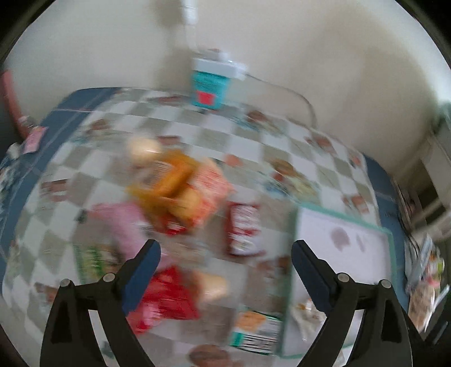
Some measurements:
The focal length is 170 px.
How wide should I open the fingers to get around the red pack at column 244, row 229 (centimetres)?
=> 4.7 cm wide.
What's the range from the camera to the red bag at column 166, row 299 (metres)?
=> About 0.148 m from the camera.
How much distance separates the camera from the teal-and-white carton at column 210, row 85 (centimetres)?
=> Close to 33.3 cm.
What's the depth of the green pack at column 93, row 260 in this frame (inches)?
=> The camera is 6.3 in from the green pack at column 93, row 260.
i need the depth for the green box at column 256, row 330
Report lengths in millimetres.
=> Close to 152 mm.
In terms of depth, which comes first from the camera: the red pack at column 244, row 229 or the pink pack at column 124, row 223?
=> Going with the pink pack.
